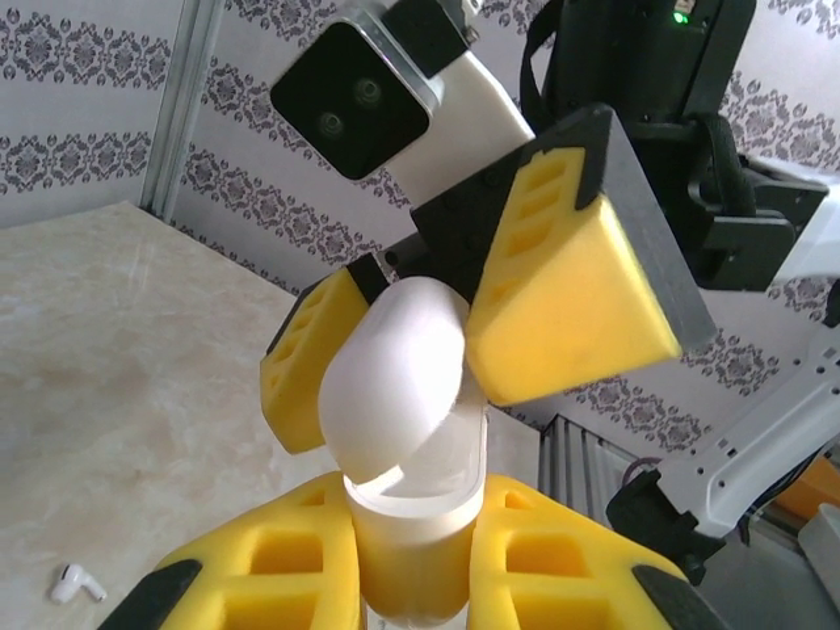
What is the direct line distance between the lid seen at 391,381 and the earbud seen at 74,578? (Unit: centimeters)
I get 37.1 centimeters.
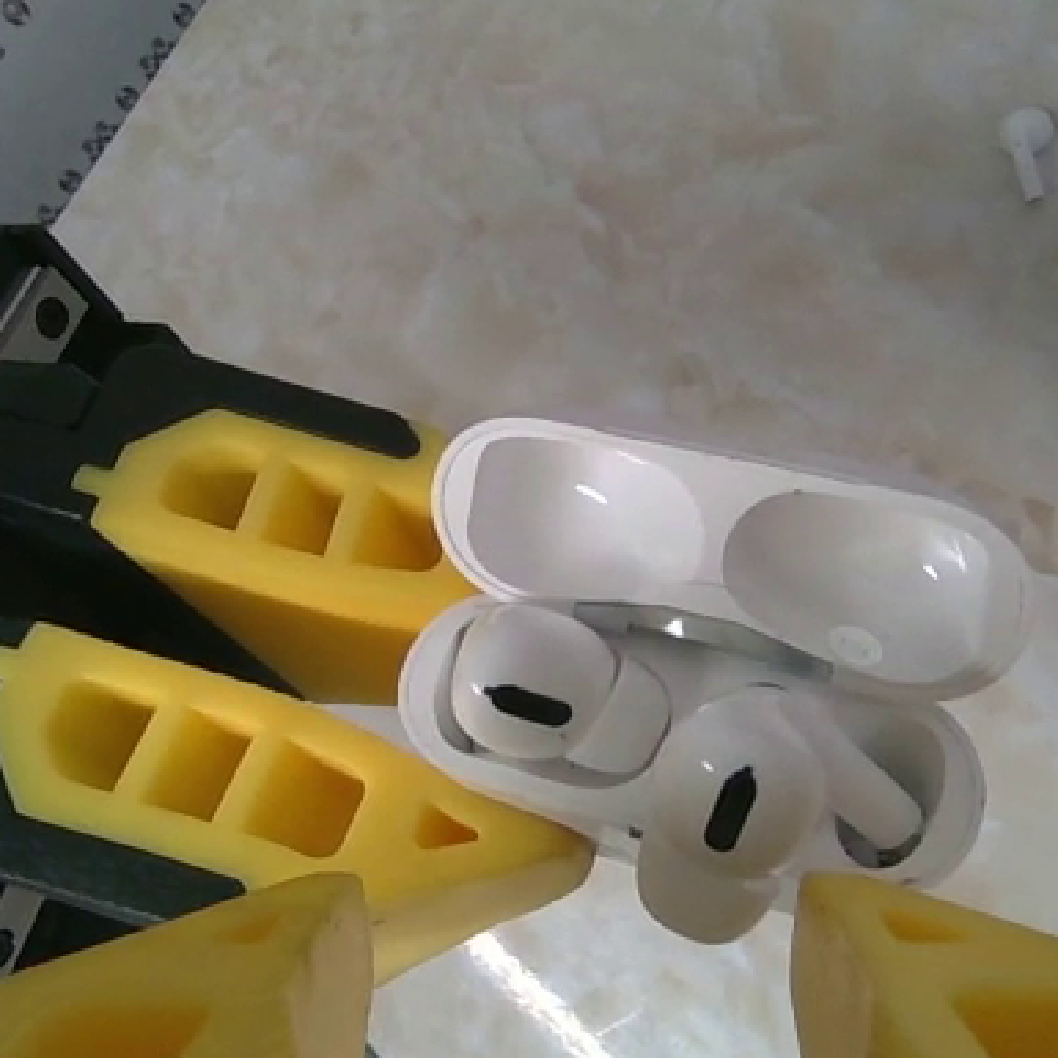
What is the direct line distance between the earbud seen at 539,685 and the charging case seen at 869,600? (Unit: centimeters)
I get 3.5 centimeters.
